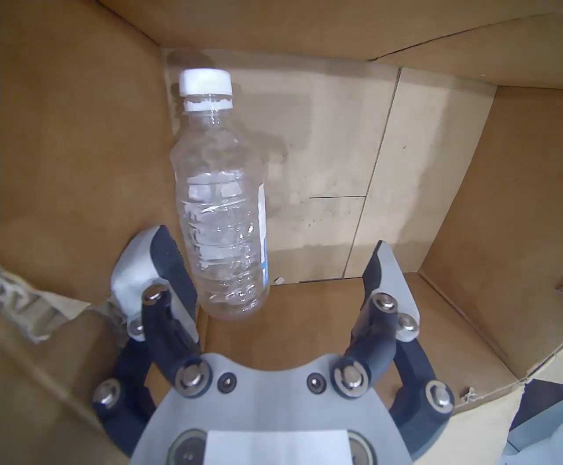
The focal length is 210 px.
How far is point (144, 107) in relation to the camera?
0.376 feet

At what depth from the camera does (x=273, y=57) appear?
14.3cm

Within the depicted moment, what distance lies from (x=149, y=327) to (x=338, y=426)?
0.220 feet

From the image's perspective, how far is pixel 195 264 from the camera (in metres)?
0.16

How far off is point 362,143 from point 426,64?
0.07 m

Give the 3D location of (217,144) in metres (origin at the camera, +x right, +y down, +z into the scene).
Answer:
(-0.036, -0.057, 0.132)

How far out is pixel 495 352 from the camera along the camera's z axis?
187mm

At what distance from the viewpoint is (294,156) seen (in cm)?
18.1

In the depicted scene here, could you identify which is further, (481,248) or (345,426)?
(481,248)

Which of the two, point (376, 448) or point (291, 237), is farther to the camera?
point (291, 237)

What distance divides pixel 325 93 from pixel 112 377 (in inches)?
8.20

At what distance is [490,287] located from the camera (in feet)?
0.64

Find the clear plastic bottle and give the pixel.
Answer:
(220,198)

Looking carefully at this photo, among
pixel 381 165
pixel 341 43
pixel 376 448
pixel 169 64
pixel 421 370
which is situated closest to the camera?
pixel 376 448

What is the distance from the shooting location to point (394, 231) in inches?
9.50

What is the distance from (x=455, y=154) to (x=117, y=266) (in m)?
0.29

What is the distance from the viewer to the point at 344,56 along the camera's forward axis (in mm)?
141

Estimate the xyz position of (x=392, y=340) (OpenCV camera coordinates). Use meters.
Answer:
(0.041, 0.037, 0.072)
